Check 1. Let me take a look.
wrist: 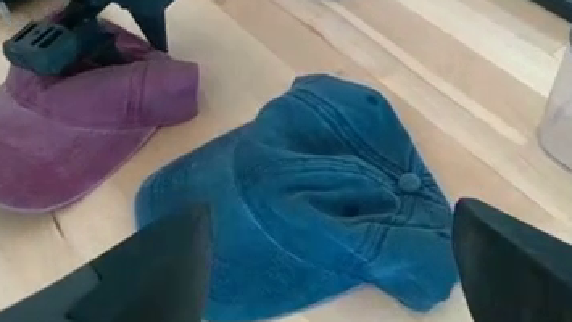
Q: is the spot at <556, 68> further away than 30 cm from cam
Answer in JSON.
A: {"result": true}
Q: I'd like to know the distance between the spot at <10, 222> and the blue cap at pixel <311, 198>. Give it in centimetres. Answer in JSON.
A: {"result_cm": 24.0}
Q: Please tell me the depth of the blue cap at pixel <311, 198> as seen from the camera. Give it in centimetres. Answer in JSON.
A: {"result_cm": 35.8}
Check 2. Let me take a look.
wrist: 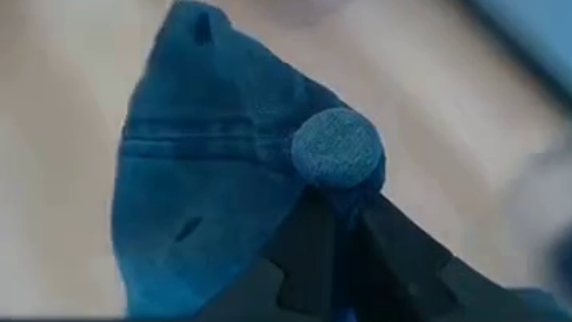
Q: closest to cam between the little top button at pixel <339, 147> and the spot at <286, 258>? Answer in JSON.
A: {"result": "spot at <286, 258>"}
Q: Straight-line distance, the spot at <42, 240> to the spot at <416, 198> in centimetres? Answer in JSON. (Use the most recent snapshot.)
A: {"result_cm": 29.5}
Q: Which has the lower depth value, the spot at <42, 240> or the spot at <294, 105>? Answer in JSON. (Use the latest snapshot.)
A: {"result": "spot at <294, 105>"}
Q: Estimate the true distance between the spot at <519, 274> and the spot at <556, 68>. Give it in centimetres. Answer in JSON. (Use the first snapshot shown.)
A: {"result_cm": 45.9}
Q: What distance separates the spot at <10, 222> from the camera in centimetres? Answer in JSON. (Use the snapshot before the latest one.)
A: {"result_cm": 41.5}
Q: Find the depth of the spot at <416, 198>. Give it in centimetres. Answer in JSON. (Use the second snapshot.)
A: {"result_cm": 43.0}
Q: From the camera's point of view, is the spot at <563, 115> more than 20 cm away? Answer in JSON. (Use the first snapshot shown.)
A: {"result": true}
